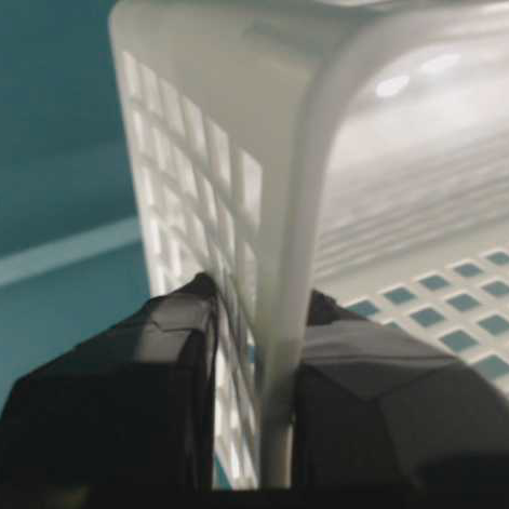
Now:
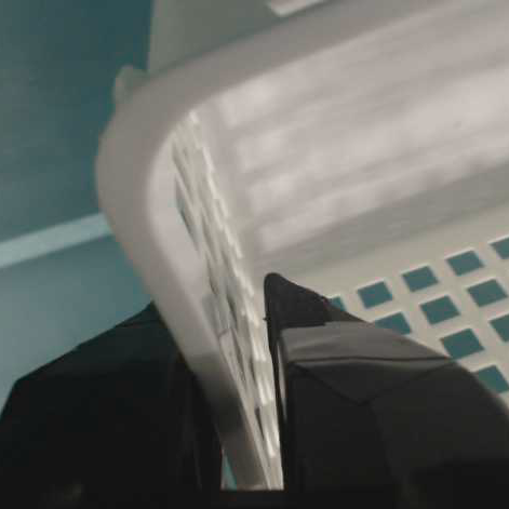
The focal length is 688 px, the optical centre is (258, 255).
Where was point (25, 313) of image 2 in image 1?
out of view
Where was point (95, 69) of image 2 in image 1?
out of view
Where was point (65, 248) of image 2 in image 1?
out of view
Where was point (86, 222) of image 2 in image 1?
out of view
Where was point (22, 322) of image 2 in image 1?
out of view
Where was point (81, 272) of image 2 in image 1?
out of view
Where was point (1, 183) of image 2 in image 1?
out of view
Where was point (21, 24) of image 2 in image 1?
out of view
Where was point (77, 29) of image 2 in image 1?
out of view
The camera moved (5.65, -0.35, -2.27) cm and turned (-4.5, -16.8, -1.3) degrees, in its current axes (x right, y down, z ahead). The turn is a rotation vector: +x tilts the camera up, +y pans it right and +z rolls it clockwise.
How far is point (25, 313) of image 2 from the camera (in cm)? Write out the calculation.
Same point in image 1: out of view, so can't triangulate
Estimated depth ≈ 37.4 cm
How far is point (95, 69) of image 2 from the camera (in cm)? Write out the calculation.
Same point in image 1: out of view, so can't triangulate
Estimated depth ≈ 32.7 cm
